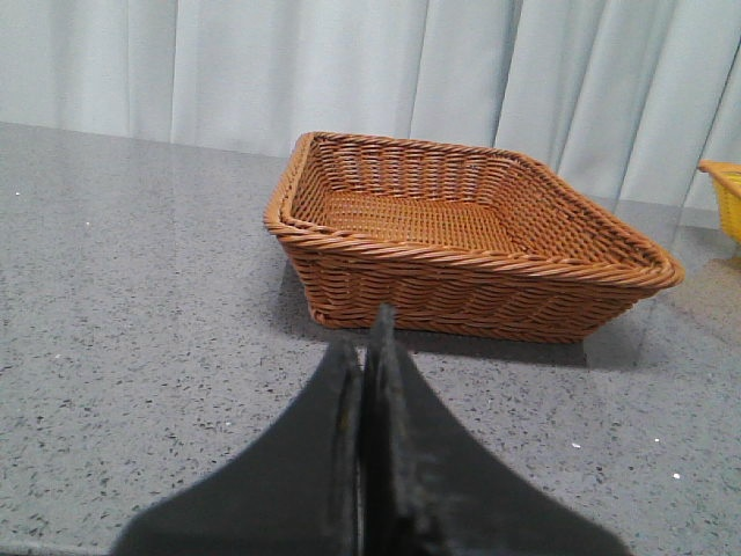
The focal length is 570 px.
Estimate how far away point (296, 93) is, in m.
0.75
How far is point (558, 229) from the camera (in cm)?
45.8
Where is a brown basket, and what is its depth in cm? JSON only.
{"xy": [463, 238], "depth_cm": 50.3}
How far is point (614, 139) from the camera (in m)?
0.78
